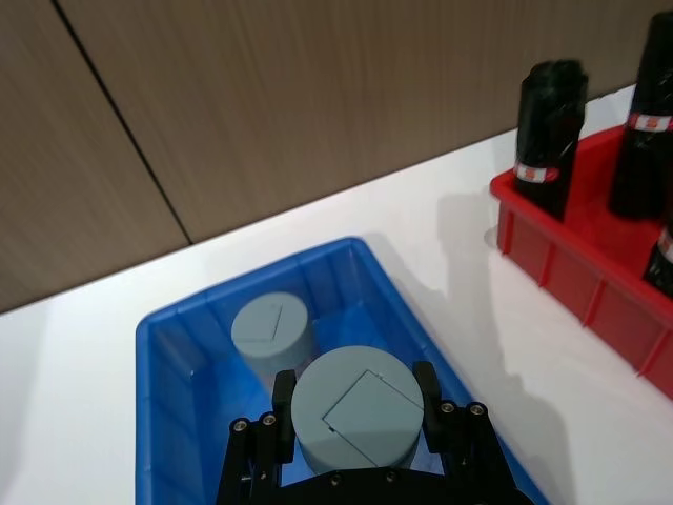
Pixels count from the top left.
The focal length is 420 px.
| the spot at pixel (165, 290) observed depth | 42 cm |
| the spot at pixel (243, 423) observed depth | 16 cm |
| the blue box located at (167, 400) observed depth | 26 cm |
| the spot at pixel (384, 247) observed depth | 41 cm |
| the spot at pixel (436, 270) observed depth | 38 cm |
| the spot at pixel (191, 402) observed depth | 30 cm |
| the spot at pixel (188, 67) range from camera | 36 cm |
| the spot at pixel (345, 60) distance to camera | 41 cm |
